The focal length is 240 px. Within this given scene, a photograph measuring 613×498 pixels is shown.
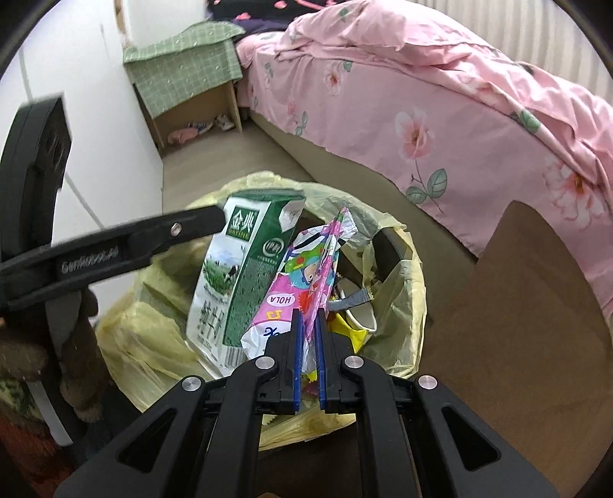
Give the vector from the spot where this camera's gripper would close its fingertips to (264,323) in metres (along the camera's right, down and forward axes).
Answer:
(-0.027, 0.003, 0.009)

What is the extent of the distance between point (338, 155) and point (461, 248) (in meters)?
0.45

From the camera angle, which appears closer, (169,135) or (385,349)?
(385,349)

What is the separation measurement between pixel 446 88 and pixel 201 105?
1645 mm

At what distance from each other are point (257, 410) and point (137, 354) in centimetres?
12.0

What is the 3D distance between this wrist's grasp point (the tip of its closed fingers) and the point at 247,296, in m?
0.06

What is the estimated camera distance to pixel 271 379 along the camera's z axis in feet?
0.24

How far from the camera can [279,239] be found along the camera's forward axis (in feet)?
0.56

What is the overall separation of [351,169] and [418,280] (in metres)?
0.56

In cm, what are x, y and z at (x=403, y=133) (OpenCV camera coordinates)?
(19.7, -25.3, 40.6)

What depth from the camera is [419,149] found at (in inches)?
15.33

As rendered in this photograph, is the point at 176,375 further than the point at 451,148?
No

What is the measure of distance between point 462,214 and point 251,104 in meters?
1.35

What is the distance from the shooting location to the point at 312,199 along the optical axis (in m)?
0.20

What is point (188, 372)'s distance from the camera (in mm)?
147

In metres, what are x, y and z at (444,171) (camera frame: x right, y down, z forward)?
(0.250, -0.155, 0.357)

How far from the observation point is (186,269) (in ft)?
0.64

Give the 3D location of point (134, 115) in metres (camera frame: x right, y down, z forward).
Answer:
(-0.868, -0.718, 0.791)

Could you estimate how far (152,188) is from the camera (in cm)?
92.0

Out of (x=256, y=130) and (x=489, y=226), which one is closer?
(x=489, y=226)

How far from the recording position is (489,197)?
292 millimetres

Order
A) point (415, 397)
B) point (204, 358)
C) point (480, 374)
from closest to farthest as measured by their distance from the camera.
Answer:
point (415, 397) < point (480, 374) < point (204, 358)

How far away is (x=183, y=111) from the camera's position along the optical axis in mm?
1280

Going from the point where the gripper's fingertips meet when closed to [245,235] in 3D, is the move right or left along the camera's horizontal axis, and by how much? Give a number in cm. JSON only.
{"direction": "left", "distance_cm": 4.7}

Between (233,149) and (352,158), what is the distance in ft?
3.01

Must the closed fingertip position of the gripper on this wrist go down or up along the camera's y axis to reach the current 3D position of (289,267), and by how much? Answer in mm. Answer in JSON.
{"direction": "up", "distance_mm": 30}

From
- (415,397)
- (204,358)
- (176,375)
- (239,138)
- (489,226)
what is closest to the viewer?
(415,397)
